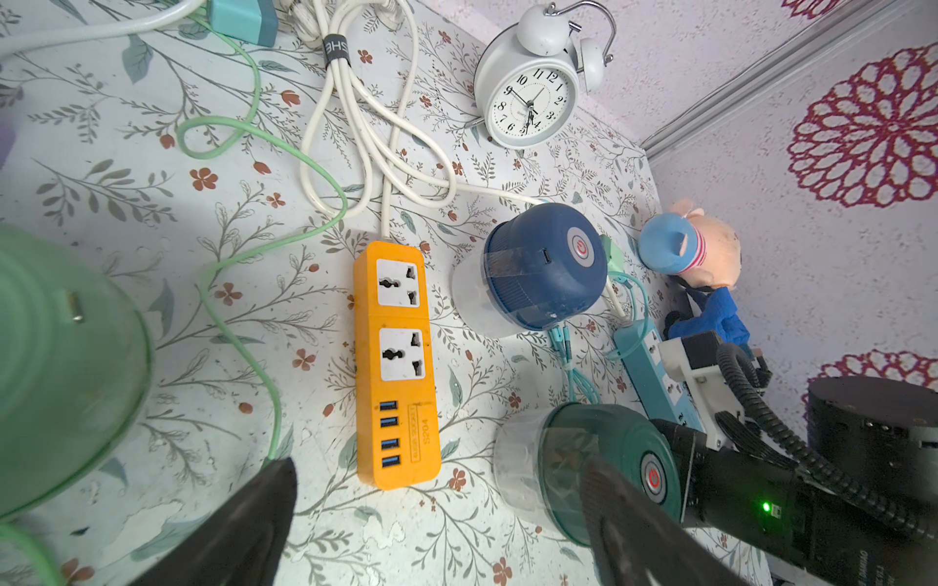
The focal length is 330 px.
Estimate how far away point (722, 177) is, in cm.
62.7
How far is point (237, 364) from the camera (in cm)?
20.3
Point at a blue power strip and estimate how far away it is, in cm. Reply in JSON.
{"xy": [643, 349], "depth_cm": 38.8}
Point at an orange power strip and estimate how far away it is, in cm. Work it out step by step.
Pixel: (395, 365)
Edge pixels: (357, 366), (432, 365)
Size in the image = √((432 - 357)² + (366 - 365)²) = 75 px
Real size ≈ 5.2 cm
Depth = focal length · real size / size in the image = 330 · 5.2 / 75 = 22.9 cm
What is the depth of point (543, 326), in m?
0.259
